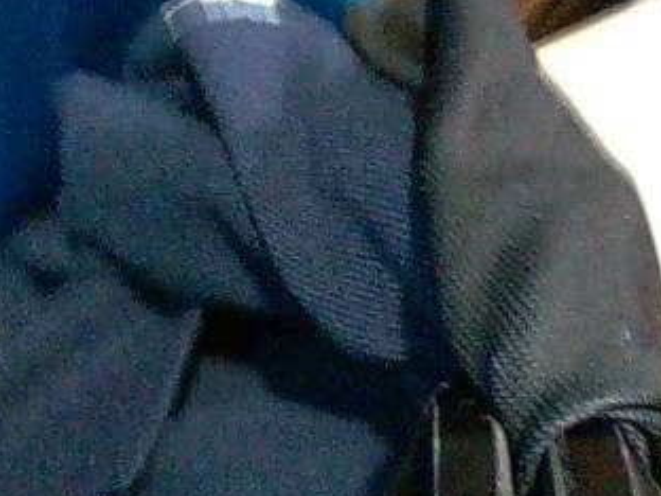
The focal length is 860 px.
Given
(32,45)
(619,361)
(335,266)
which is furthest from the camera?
(32,45)

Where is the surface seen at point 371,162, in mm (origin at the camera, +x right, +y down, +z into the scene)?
(7, -14, 135)

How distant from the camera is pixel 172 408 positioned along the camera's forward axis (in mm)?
169

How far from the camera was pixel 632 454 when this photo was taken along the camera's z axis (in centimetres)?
8.0

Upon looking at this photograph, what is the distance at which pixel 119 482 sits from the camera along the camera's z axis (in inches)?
6.47

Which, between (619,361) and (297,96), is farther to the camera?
(297,96)

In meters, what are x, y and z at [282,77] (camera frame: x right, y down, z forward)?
(-0.008, -0.031, 0.161)

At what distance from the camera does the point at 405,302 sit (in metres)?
0.125

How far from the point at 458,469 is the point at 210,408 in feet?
0.307

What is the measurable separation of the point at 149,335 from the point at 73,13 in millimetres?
158

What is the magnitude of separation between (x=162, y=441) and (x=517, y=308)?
9.7 cm

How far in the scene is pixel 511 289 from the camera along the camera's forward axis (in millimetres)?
96

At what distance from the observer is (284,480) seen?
6.12 inches

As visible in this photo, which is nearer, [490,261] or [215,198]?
[490,261]

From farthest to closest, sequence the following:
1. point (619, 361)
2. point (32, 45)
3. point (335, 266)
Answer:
point (32, 45), point (335, 266), point (619, 361)

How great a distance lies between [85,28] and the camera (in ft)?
0.983

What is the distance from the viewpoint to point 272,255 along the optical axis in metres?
0.140

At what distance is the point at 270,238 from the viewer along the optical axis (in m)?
0.139

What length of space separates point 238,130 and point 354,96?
21mm

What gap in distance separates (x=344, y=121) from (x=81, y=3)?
17.7 centimetres

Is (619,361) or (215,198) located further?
(215,198)

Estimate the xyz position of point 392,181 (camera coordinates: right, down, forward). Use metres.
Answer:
(0.010, -0.010, 0.132)
